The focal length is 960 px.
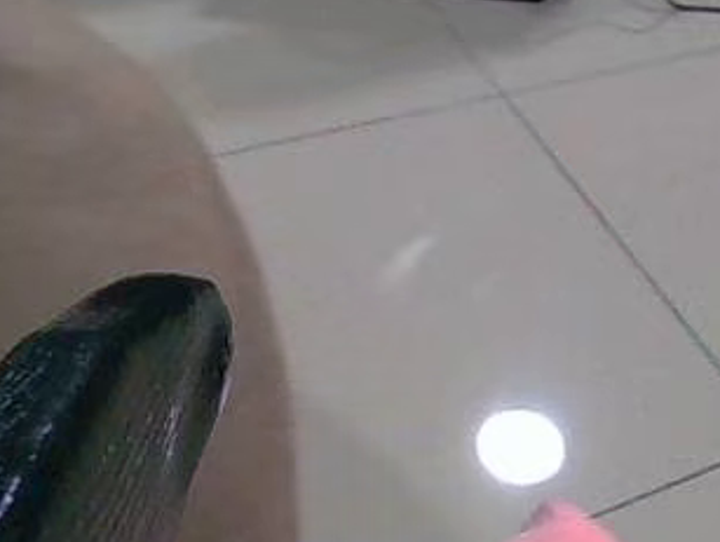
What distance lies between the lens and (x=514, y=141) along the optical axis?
1146 millimetres

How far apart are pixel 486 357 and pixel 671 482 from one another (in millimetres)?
207

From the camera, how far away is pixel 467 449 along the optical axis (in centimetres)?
86.4

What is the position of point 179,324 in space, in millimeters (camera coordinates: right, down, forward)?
(-17, 5, 93)

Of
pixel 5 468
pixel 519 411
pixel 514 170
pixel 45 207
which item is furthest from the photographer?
pixel 514 170

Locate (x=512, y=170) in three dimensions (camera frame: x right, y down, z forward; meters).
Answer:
(0.180, -0.117, 1.109)

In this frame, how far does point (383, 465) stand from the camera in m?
0.856

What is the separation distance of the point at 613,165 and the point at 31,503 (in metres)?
1.110

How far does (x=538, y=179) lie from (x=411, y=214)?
162mm

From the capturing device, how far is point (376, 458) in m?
0.861

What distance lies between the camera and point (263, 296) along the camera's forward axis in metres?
0.514

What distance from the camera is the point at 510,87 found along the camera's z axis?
1216 millimetres

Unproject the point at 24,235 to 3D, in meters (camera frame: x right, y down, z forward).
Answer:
(-0.152, -0.016, 0.456)

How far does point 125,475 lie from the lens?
0.250ft

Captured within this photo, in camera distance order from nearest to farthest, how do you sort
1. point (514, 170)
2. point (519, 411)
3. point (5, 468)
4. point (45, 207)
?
point (5, 468), point (45, 207), point (519, 411), point (514, 170)

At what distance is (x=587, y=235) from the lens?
40.85 inches

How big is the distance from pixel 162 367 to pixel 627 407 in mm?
858

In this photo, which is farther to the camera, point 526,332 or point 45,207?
point 526,332

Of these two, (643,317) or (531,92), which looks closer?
(643,317)

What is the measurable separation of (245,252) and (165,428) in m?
0.448

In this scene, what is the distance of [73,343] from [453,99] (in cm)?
114.9

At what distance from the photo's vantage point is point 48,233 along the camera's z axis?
1.515 feet
